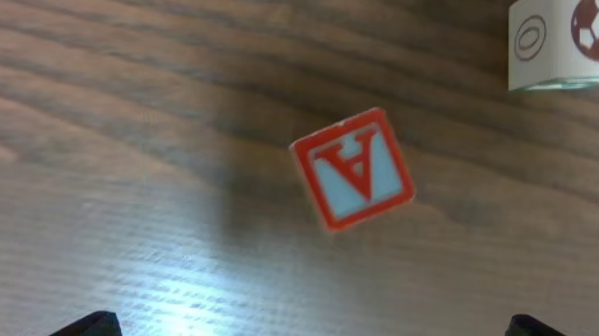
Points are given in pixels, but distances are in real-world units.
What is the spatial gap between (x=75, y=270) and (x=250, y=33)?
0.110 m

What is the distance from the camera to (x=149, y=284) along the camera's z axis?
0.510ft

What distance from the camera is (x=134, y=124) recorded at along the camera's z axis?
6.05 inches

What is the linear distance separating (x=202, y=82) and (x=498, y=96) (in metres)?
0.110

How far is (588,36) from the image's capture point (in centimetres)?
12.3

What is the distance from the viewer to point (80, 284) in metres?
0.156

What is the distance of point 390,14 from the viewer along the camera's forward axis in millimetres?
152

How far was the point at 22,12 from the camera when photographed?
152 mm

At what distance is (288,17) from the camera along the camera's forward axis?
0.152m

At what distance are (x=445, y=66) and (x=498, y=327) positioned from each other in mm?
103

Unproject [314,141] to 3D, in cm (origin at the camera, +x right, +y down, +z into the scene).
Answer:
(0.4, -0.8, 12.2)

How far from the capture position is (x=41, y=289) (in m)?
0.156

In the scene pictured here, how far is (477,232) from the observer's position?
0.511 ft

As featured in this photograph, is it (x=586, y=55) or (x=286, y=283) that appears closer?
(x=586, y=55)

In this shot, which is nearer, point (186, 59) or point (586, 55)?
point (586, 55)

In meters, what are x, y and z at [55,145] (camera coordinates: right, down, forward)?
(-0.090, -0.008, 0.154)

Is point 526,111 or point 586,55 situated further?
point 526,111

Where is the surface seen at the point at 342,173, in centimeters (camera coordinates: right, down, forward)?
(1.3, 0.2, 12.2)

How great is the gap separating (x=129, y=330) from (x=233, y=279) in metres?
0.045

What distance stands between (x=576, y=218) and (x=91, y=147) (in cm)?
18.6

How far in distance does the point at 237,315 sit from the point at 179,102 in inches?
3.26
